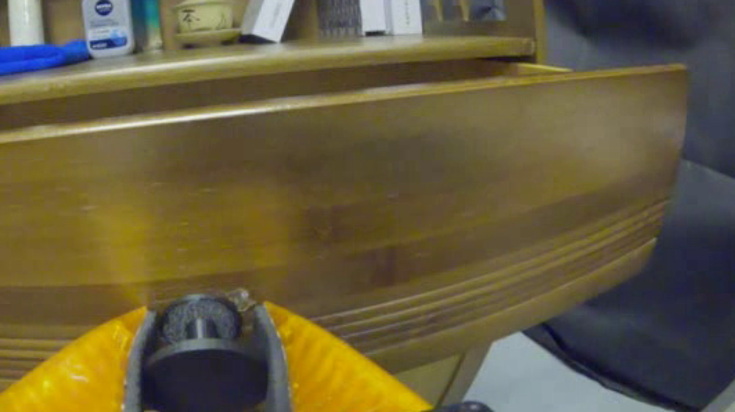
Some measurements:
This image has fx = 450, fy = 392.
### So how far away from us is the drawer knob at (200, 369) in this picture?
approximately 103 millimeters

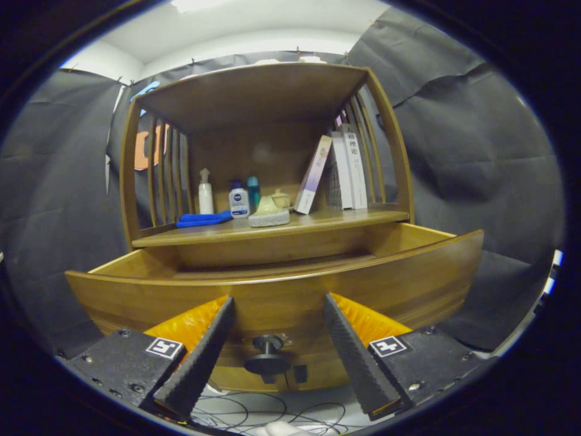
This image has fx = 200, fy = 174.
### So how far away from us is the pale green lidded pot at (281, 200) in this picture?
approximately 552 millimeters

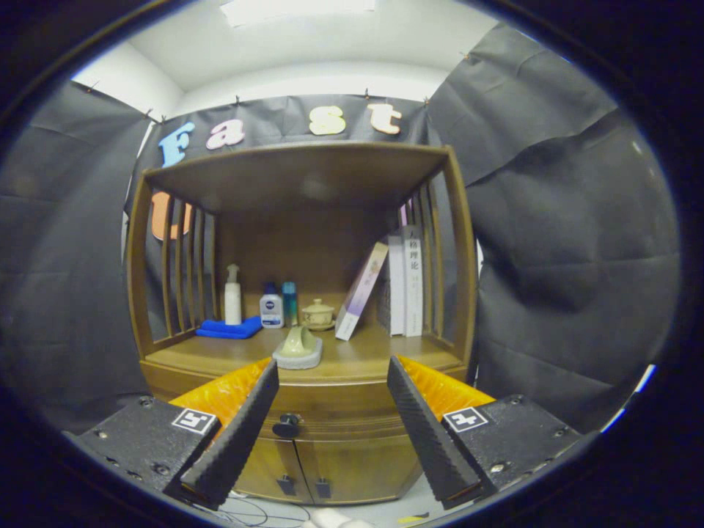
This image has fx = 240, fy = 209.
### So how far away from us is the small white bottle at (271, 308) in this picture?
approximately 567 millimeters

